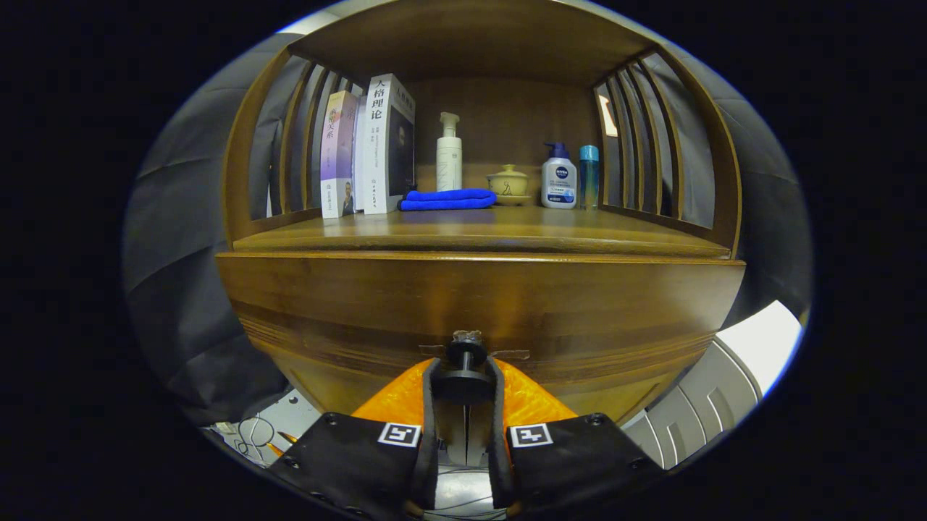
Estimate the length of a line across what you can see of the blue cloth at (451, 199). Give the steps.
Real span ≈ 13.5 cm
Opposite edges: (400, 201), (496, 198)
Span in the image = √((496 - 400)² + (201 - 198)²) = 96 px
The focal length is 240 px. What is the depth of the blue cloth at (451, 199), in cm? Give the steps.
Depth = focal length × real span / span in the image = 240 × 13.5 / 96 = 33.8 cm
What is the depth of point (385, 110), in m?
0.240
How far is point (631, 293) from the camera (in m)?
0.138
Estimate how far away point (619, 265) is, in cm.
13.3
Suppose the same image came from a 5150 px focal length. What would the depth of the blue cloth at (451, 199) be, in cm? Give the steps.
Depth = focal length × real span / span in the image = 5150 × 13.5 / 96 = 724.2 cm
